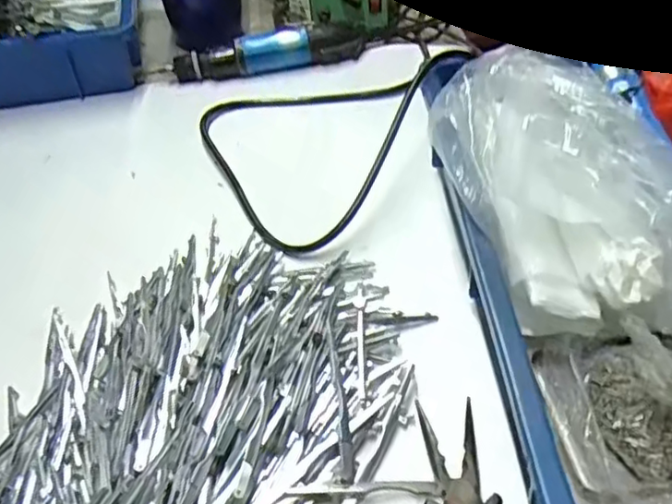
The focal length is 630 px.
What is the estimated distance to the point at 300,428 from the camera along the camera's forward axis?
1.224 feet

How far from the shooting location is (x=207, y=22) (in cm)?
69.2

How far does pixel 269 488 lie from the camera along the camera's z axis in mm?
355

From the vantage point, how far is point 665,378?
1.064 ft

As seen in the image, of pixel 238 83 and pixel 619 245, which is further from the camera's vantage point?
pixel 238 83

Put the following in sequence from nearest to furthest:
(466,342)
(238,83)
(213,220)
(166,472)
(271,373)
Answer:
(166,472) → (271,373) → (466,342) → (213,220) → (238,83)

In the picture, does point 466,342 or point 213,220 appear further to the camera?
point 213,220

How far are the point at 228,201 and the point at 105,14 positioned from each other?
0.913ft

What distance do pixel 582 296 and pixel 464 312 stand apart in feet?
0.310

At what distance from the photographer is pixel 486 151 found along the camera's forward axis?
0.395 m

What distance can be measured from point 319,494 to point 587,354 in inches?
7.45

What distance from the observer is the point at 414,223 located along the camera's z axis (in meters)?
0.526

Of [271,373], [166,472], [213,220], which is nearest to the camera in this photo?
[166,472]

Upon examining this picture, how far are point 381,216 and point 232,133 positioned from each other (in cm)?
18.5

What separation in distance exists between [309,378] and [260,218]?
0.173 m

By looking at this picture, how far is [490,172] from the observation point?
1.285 ft

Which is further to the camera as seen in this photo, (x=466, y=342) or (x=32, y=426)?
(x=466, y=342)

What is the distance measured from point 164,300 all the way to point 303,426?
0.145 metres

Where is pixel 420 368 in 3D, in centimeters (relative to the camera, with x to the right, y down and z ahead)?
(5.7, 7.9, 42.3)

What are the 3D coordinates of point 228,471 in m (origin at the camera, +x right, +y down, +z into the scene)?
(-0.061, 0.124, 0.355)

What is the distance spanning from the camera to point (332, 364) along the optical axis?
397 mm

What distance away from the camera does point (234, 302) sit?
44.2 cm

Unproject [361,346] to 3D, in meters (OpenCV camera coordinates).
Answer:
(0.017, 0.062, 0.408)
